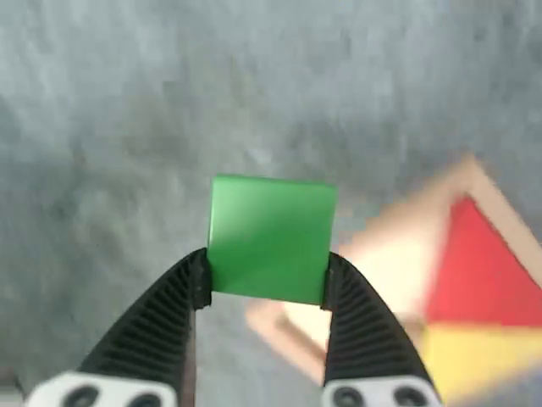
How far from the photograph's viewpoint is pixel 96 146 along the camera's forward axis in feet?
0.51

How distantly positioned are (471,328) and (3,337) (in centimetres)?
23.2

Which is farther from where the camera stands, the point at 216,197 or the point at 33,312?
the point at 33,312

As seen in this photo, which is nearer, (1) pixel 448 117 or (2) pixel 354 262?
(1) pixel 448 117

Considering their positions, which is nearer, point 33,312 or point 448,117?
point 448,117

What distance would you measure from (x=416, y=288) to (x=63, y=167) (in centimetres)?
16.2

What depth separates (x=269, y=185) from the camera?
0.12m

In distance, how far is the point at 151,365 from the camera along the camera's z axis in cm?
7.9

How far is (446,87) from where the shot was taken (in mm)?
143

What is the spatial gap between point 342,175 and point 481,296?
0.08 m

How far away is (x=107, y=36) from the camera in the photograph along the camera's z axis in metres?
0.14

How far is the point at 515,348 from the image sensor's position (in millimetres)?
183

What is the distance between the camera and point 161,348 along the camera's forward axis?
8.5cm

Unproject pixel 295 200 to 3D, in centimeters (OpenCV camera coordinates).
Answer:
(0.5, -0.1, 11.8)

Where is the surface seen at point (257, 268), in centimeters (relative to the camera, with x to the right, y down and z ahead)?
(-0.7, 2.0, 12.1)

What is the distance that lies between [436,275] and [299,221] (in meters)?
0.09

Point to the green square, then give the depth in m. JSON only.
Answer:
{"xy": [271, 236], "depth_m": 0.120}

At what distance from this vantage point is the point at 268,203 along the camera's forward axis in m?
0.12
